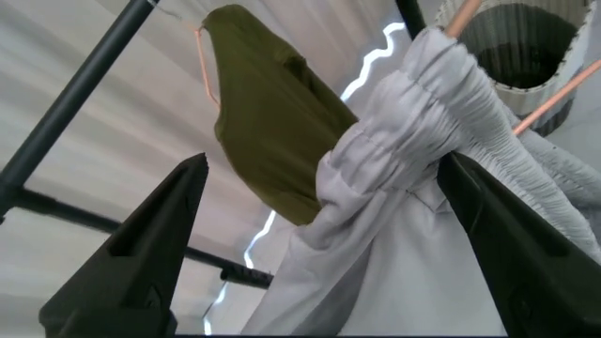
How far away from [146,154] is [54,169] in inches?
10.99

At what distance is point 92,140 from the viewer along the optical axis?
1.003m

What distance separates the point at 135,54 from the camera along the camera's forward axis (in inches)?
39.05

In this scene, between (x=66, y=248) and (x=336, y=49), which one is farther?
(x=336, y=49)

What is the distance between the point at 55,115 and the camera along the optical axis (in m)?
0.364

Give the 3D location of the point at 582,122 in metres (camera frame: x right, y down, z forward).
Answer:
(0.962, -0.161, 1.018)

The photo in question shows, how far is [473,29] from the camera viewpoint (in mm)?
1091

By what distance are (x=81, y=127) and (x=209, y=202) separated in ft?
1.900

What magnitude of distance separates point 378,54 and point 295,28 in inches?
23.26

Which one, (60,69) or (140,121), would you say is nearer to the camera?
(60,69)

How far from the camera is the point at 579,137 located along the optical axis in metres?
1.006

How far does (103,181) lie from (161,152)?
0.722 feet

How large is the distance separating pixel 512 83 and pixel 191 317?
1.801 meters

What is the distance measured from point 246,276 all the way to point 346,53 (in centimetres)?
132.0

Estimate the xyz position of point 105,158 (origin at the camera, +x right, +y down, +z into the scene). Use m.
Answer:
(-0.666, -0.041, 1.047)

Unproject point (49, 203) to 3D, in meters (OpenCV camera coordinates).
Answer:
(-0.320, 0.043, 0.387)

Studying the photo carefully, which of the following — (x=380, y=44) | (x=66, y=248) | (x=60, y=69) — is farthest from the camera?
(x=380, y=44)

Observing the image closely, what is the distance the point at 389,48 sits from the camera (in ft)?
5.500

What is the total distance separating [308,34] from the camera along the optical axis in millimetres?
1394

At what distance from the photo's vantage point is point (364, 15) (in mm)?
1592

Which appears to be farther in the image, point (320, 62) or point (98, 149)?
point (320, 62)

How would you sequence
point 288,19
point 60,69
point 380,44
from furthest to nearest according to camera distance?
point 380,44, point 288,19, point 60,69

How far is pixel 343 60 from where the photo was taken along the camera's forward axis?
1.600 m
